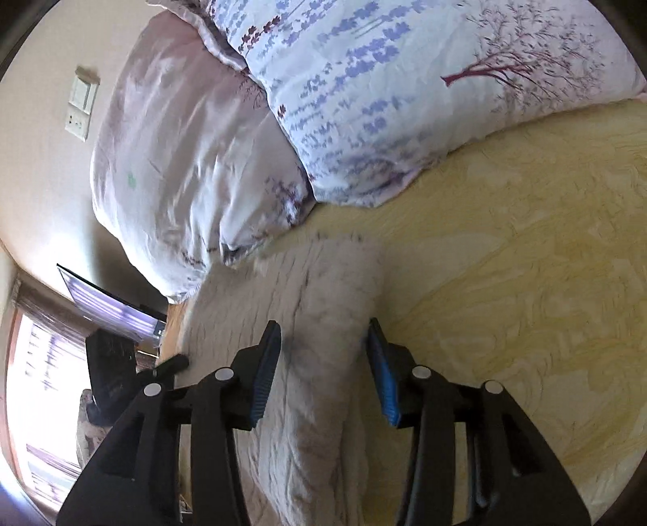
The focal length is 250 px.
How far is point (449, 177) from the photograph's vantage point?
16.2 centimetres

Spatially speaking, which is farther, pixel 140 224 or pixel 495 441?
pixel 140 224

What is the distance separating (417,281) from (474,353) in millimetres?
60

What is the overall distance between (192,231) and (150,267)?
0.16m

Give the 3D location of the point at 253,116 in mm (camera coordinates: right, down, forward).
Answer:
(-74, -155, 224)

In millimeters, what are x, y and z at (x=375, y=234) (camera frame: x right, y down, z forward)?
(42, -23, 195)

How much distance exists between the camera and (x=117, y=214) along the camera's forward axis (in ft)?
0.98

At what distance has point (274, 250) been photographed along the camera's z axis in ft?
0.94

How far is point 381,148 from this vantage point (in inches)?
6.49

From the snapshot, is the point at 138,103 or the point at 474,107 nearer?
the point at 474,107

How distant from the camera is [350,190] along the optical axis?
205 mm

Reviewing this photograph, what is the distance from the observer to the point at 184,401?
0.221 feet

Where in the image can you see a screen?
[109, 304]

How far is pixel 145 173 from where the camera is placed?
0.25 metres

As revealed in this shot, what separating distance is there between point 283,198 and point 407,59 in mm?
187

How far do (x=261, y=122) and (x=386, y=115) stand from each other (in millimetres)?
146

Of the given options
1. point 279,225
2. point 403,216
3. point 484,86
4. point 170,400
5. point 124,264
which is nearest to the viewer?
point 170,400

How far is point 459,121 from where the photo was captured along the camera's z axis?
12.8cm

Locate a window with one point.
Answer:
(41, 364)
